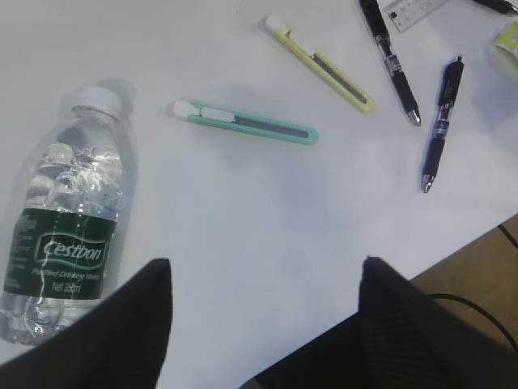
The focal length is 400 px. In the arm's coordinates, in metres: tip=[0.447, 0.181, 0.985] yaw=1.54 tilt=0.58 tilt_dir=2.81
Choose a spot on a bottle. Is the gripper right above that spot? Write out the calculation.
Bottle: pixel (65, 226)
Where the gripper would land: (213, 266)
Offset right in the image ≈ -0.099 m
Offset up in the image ≈ 0.026 m
Image right, in the arm's axes = (cos(yaw), sin(yaw)) = (cos(1.54), sin(1.54)) = (0.031, 1.000)
Image up, in the arm's axes = (-sin(yaw), cos(yaw)) = (-1.000, 0.031)
Move = offset right × image right + offset up × image up = -0.099 × (0.031, 1.000) + 0.026 × (-1.000, 0.031) = (-0.029, -0.098) m
Goal = tip + move = (0.447, 0.181) + (-0.029, -0.098) = (0.418, 0.083) m
Length of the move = √((-0.029)² + (-0.098)²) = 0.102 m
Lined up (within 0.02 m)? 0.102 ≥ 0.02, so no
